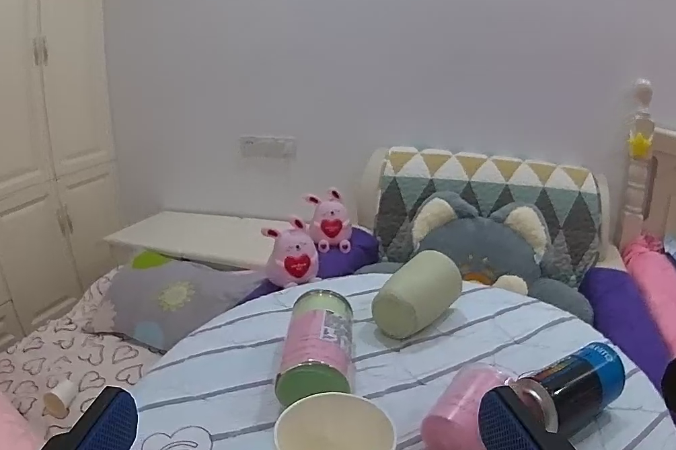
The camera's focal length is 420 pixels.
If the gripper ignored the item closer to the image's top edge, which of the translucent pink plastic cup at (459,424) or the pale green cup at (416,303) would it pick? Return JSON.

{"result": "the translucent pink plastic cup"}

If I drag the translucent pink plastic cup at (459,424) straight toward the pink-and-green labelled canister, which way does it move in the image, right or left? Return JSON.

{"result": "left"}

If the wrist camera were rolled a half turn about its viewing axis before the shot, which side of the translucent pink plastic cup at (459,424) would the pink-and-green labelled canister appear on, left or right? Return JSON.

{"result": "right"}

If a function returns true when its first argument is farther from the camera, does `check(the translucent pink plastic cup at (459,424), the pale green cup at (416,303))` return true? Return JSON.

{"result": "no"}

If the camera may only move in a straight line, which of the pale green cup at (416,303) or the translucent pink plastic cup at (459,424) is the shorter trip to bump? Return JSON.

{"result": "the translucent pink plastic cup"}

